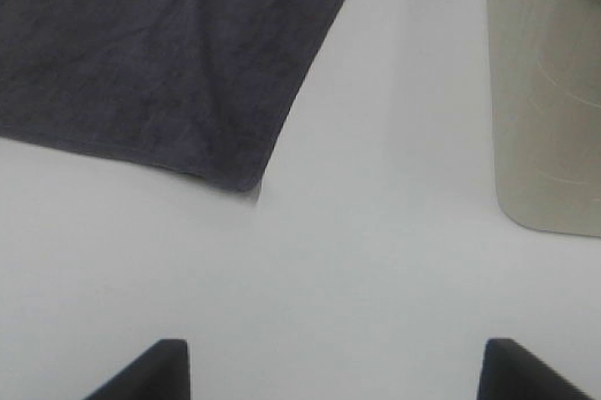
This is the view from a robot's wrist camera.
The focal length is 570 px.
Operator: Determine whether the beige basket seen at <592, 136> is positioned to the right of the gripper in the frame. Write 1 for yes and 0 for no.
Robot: 1
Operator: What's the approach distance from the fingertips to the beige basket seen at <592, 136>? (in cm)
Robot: 21.9 cm
